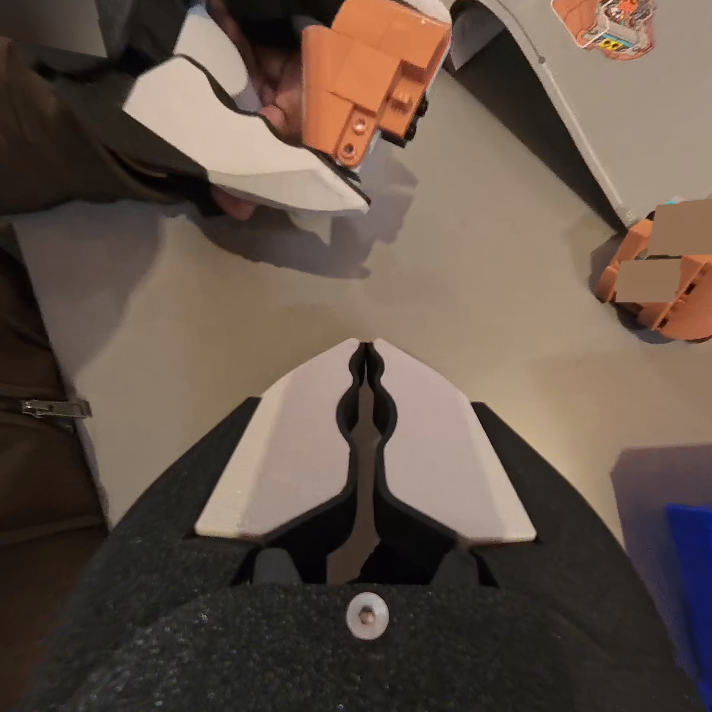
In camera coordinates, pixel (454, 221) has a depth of 20.7 centimetres.
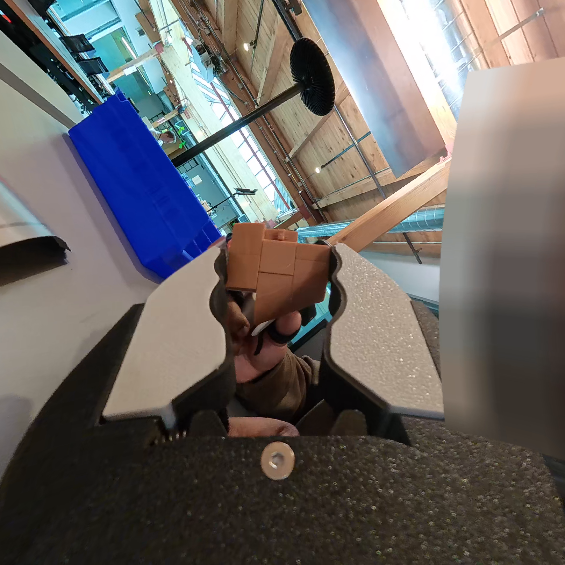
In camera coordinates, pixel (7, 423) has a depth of 10.3 centimetres.
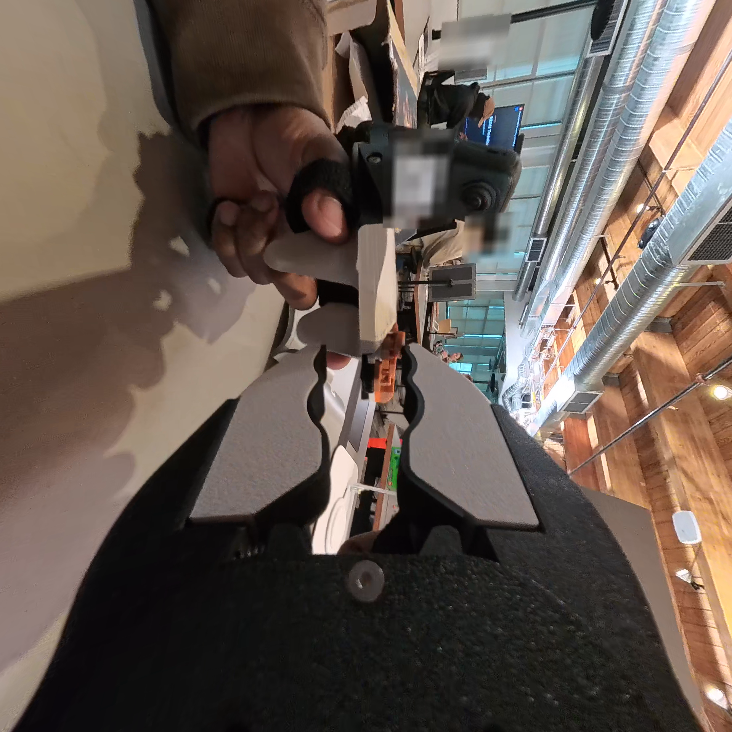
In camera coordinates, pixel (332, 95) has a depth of 38.5 centimetres.
